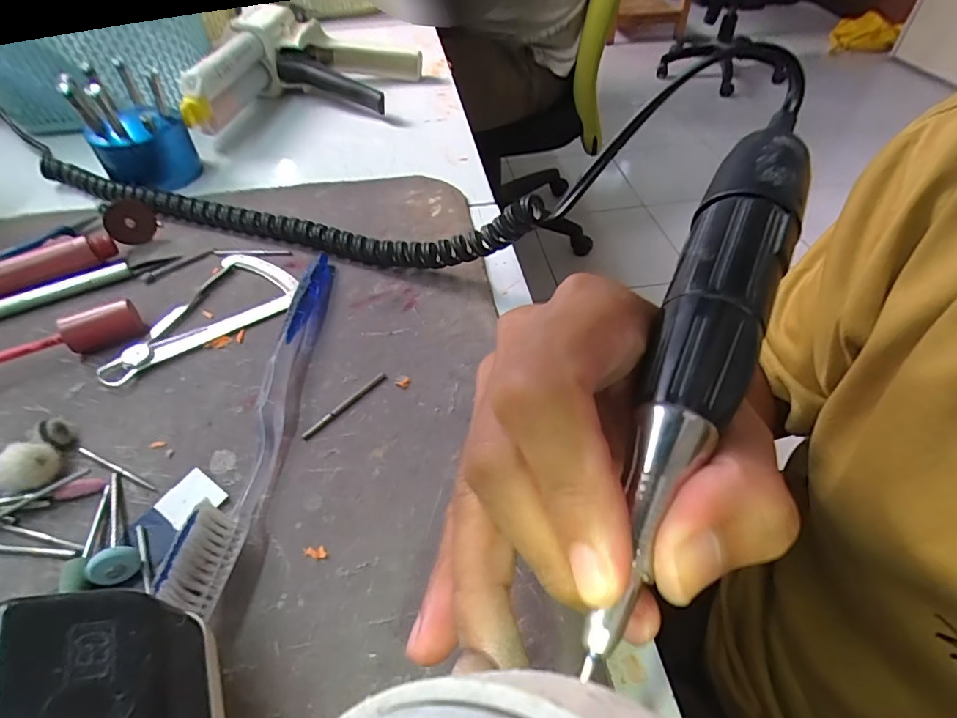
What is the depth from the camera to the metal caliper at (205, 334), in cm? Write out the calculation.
Edges: (97, 374), (299, 282)
Physical size across the view: about 11.0 cm
Size in pixels = sqrt((299 - 97)^2 + (374 - 282)^2) = 222 px
Focal length: about 510 px
Distance from the camera = focal length * physical size / size in pixels = 510 * 11.0 / 222 = 25.3 cm
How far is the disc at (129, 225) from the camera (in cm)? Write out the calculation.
Edges: (102, 222), (157, 222)
Physical size across the view: about 3.2 cm
Size in pixels = 157 - 102 = 55 px
Distance from the camera = focal length * physical size / size in pixels = 510 * 3.2 / 55 = 29.7 cm
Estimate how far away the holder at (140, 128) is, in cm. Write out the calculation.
Edges: (87, 63), (159, 189)
Physical size across the view: about 9.6 cm
Size in pixels = sqrt((159 - 87)^2 + (189 - 63)^2) = 145 px
Distance from the camera = focal length * physical size / size in pixels = 510 * 9.6 / 145 = 33.8 cm
